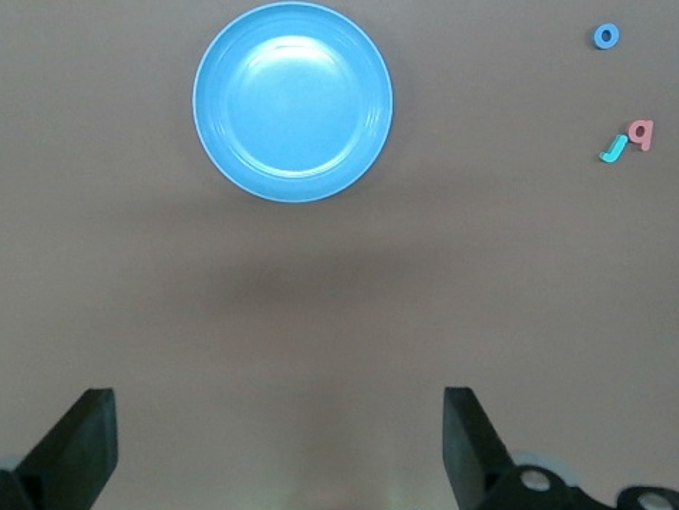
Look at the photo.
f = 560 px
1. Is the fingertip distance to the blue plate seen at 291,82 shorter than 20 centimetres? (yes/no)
no
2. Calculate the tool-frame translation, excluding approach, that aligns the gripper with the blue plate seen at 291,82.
left: 1.6 centimetres / up: 13.5 centimetres
